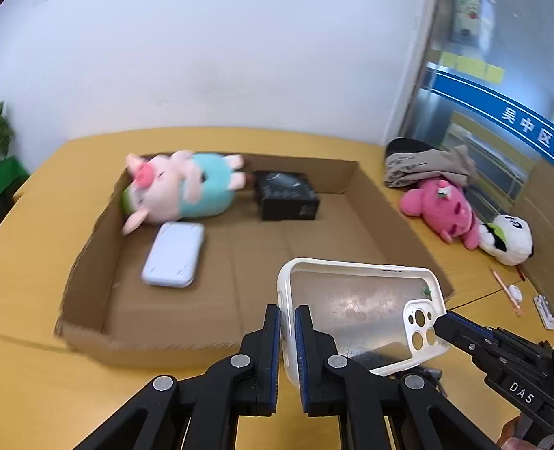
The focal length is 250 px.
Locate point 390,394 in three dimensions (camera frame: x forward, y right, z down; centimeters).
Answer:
(6.0, 3.6, 5.3)

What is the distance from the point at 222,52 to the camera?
0.67 meters

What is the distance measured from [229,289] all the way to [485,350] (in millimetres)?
279

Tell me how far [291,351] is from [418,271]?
0.429ft

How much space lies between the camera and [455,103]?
721 mm

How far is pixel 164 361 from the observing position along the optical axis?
179 mm

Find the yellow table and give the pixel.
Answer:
(20, 389)

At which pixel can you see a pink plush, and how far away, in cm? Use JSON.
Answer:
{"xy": [441, 207], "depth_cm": 46.8}

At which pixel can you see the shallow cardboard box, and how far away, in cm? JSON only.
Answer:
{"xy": [85, 267], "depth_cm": 21.2}

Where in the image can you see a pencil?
[509, 296]

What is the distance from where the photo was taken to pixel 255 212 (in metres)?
0.44

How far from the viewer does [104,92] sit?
0.63 metres

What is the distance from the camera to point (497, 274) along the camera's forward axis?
0.43m

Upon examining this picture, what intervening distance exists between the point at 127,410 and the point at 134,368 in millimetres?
209

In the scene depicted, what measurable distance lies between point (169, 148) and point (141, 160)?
0.33 meters

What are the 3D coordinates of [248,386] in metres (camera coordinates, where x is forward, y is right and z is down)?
(0.067, -0.010, 0.051)

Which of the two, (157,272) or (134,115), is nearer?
(157,272)

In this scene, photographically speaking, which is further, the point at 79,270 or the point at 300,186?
the point at 300,186

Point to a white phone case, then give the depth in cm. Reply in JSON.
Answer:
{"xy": [353, 312], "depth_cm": 14.8}

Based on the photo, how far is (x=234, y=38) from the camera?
64.8 cm

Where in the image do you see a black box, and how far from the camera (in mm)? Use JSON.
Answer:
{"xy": [286, 195], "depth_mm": 411}

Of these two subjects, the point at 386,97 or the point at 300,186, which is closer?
the point at 300,186

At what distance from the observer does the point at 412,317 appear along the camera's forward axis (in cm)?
16.0
